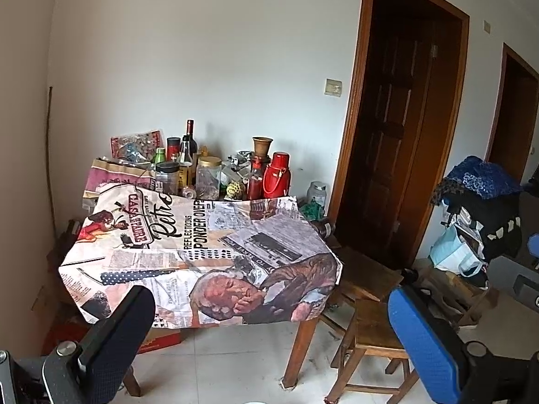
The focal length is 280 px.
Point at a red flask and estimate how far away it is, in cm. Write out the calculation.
Pixel: (277, 178)
Edge pixels: (276, 152), (276, 197)
Size in pixels = 197 − 152 = 45 px
True size ≈ 17.1 cm
Depth = focal length × true size / size in pixels = 280 × 17.1 / 45 = 106.4 cm
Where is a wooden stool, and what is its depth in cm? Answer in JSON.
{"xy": [369, 334], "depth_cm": 87.2}
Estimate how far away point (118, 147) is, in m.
1.145
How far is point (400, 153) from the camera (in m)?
1.989
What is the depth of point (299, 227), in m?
0.955
